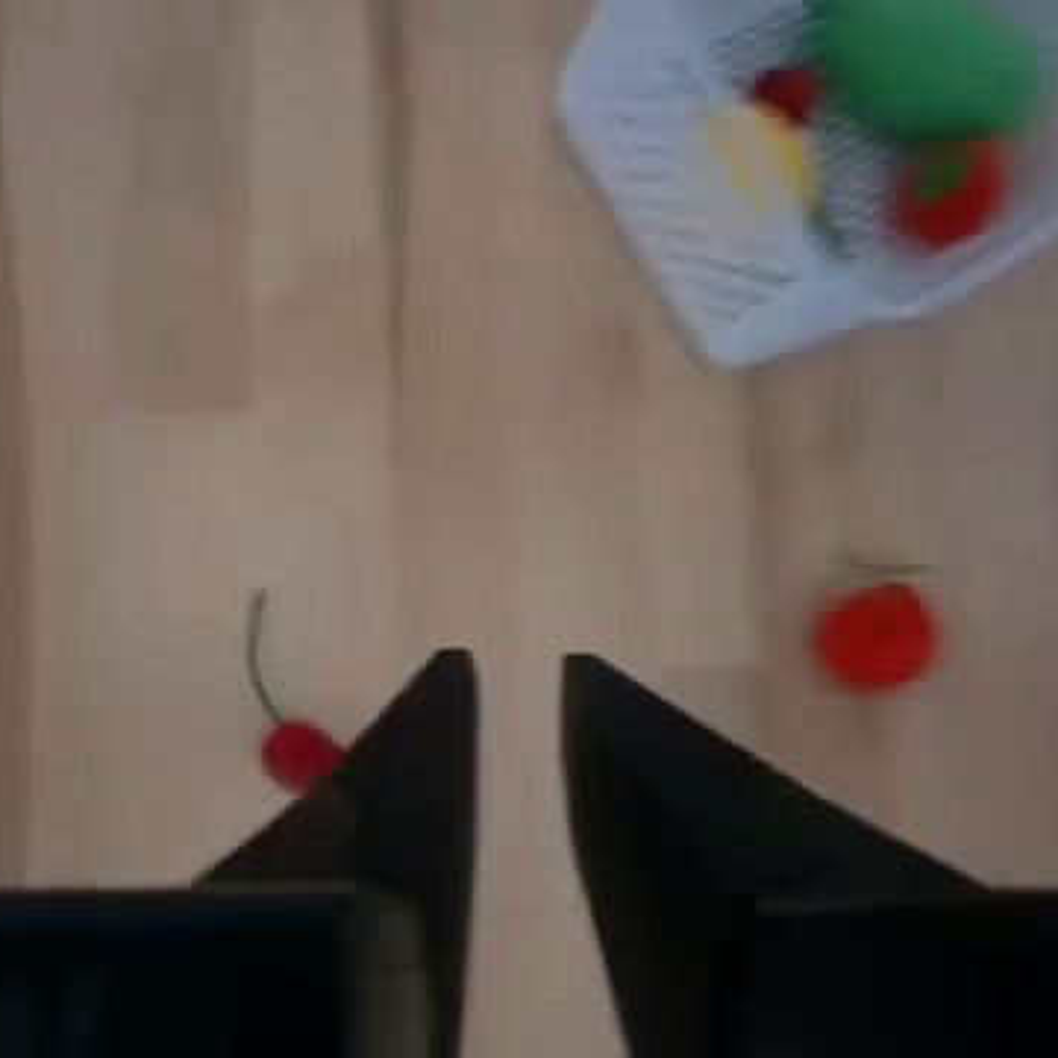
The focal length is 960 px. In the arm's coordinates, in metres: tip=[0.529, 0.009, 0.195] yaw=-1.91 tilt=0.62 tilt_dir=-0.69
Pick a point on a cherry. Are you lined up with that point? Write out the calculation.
Cherry: pixel (295, 747)
Going straight down, the gripper lands at: (318, 738)
Gap right in the picture ≈ -0.007 m
Gap up in the picture ≈ -0.004 m
Picture right, in the arm's axes = (cos(yaw), sin(yaw)) = (cos(-1.91), sin(-1.91)) = (-0.333, -0.943)
Picture up, in the arm's axes = (-sin(yaw), cos(yaw)) = (0.943, -0.333)
Move = gap right × picture right + gap up × picture up = -0.007 × (-0.333, -0.943) + (-0.004) × (0.943, -0.333) = (-0.001, 0.008) m
Target = tip + move = (0.529, 0.009) + (-0.001, 0.008) = (0.528, 0.017) m
Length of the move = √((-0.001)² + 0.008²) = 0.008 m
Lined up (within 0.02 m)? 0.008 < 0.02, so yes
